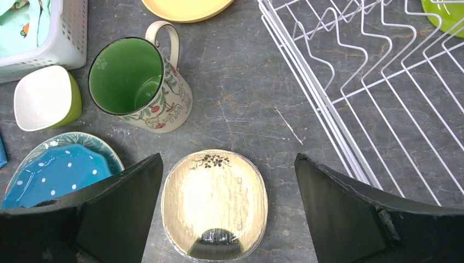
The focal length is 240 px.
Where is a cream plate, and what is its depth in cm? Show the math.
Location: (214, 202)
Edge pixels: (161, 205), (267, 205)
Size in the image = 267 - 161 = 106 px
Actual size: about 15.1 cm
Depth = focal length * actual size / size in the image = 240 * 15.1 / 106 = 34.2 cm
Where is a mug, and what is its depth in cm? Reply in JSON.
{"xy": [137, 81], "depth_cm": 36.1}
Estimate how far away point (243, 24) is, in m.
0.393
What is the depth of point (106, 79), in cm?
31.1
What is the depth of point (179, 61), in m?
0.399
